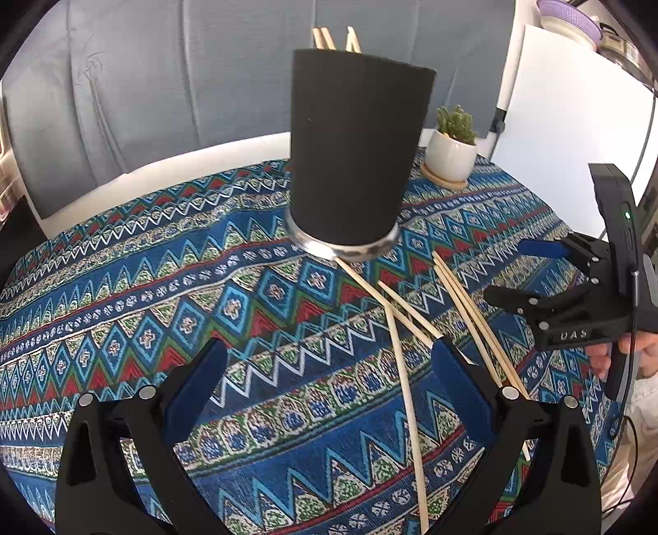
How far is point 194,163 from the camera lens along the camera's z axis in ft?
1.22

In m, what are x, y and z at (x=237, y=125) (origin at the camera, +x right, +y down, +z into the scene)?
(-0.153, -0.244, 0.361)

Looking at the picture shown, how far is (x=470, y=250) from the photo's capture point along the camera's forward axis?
0.817ft

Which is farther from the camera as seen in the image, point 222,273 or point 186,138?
point 186,138

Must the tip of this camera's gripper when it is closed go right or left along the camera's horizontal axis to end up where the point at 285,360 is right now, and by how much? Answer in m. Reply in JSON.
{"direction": "left", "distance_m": 0.028}

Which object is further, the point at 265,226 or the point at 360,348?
the point at 265,226

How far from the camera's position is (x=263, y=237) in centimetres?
23.1

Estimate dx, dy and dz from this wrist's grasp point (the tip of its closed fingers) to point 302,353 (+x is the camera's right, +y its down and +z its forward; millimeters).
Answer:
(-17, 21, 31)

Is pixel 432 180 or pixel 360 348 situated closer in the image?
pixel 360 348

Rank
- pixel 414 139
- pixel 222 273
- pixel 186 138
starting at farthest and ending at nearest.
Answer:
pixel 186 138 → pixel 222 273 → pixel 414 139

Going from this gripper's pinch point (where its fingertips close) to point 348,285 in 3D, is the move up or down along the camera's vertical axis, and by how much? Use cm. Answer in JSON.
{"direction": "up", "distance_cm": 2.1}

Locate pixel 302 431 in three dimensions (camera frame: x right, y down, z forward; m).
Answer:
(-0.015, 0.095, 0.126)

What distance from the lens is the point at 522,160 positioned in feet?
1.90

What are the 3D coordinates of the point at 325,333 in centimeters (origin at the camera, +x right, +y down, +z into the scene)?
(-0.2, 4.5, 17.3)

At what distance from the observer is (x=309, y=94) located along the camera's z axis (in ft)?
0.45

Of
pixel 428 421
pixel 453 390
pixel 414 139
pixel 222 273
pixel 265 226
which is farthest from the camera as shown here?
pixel 265 226

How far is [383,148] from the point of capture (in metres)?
0.15

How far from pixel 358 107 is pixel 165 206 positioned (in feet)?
0.82

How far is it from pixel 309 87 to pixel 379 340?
0.585 ft

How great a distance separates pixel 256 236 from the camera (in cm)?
22.9

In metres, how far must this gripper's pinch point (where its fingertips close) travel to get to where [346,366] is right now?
0.04

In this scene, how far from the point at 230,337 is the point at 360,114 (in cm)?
17.0

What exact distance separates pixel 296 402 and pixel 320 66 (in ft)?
0.67

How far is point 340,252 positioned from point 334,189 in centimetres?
5.9

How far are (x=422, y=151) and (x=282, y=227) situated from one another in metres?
0.35

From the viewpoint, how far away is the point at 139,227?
23.1 centimetres

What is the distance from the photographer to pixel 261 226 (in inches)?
9.51
